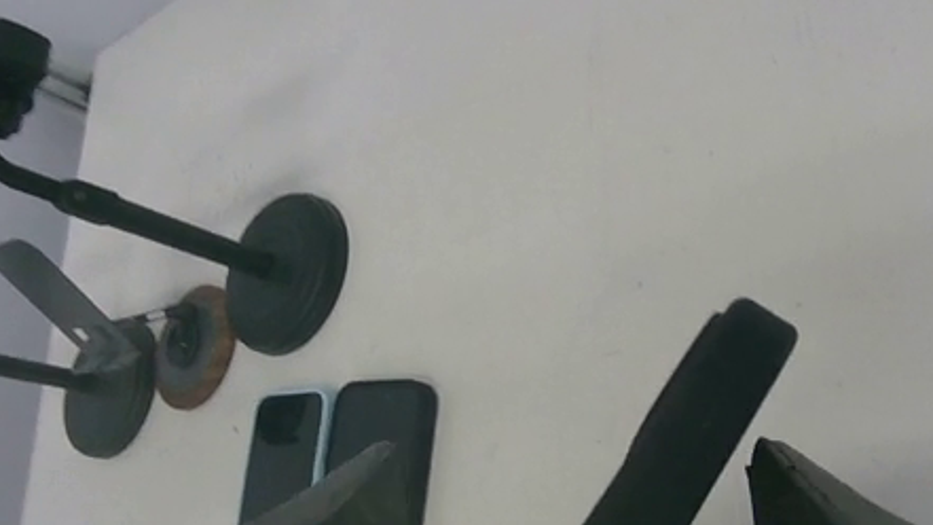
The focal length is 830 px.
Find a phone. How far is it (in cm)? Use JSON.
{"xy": [394, 413], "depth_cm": 46.2}
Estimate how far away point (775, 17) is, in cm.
39.2
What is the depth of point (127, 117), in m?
0.762
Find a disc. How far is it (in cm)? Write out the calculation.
Location: (276, 310)
Endpoints: (260, 352), (315, 196)
Span in the image = √((315 − 260)² + (352 − 196)²) = 165 px
Real span ≈ 10.8 cm
Depth = focal length × real span ÷ span in the image = 830 × 10.8 ÷ 165 = 54.3 cm
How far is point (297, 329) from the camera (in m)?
0.527
